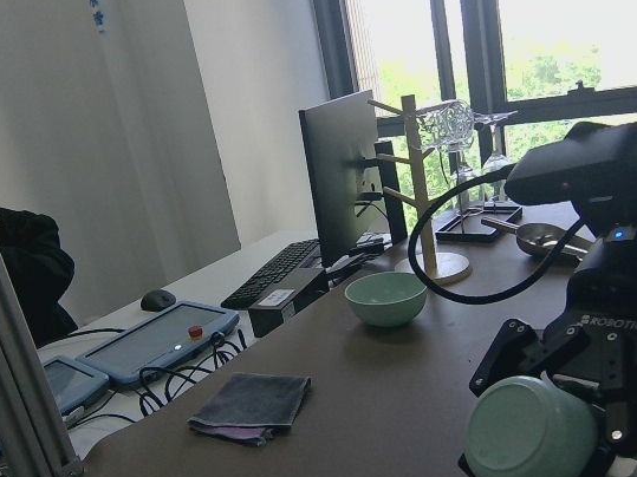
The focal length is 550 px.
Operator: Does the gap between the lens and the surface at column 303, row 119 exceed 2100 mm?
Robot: no
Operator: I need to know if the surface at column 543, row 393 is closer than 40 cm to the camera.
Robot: yes
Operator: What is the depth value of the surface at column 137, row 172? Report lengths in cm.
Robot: 261.6 cm
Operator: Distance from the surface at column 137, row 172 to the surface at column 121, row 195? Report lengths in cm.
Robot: 16.5 cm
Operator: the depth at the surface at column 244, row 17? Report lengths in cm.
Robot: 261.6 cm
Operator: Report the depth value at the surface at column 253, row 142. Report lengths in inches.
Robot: 106.4 in
